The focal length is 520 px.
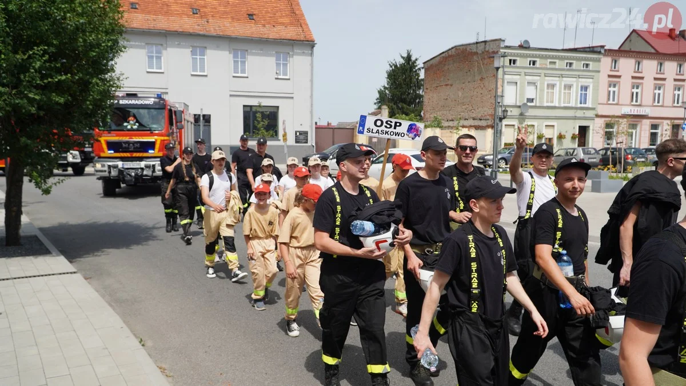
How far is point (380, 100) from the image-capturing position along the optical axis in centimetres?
6862

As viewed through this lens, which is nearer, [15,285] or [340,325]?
[340,325]

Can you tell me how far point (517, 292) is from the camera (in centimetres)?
342

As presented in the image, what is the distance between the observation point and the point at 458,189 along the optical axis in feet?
16.9

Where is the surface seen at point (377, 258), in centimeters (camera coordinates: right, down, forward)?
(25, 49, 389)

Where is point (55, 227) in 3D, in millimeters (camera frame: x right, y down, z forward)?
(-6750, 819, 12250)

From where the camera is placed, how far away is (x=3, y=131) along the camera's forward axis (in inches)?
328

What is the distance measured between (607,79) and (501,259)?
167ft

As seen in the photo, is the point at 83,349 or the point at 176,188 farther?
the point at 176,188

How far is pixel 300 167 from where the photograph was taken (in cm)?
761

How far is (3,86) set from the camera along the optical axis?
764 cm

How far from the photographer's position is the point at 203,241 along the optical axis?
10617 mm

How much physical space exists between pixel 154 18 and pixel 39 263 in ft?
101

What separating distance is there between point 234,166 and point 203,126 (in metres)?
24.6

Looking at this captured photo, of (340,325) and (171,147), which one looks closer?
(340,325)

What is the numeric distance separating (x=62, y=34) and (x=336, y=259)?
6501mm

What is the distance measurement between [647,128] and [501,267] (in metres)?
54.4

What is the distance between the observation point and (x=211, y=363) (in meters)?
4.90

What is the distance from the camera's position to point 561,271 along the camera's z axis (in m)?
3.65

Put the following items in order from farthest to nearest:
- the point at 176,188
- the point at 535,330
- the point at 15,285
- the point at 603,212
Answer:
the point at 603,212 > the point at 176,188 > the point at 15,285 > the point at 535,330

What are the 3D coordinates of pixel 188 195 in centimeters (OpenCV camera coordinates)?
(-324, 6, 1098)

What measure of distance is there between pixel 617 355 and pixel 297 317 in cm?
343

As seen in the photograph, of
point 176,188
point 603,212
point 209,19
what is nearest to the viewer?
point 176,188
